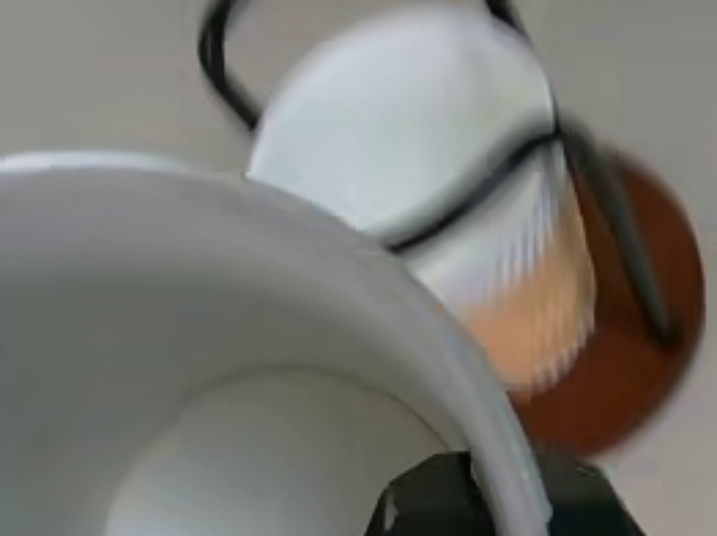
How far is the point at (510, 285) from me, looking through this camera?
About 24.5 centimeters.

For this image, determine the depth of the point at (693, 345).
About 28.0 centimeters.

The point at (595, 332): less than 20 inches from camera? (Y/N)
Y.

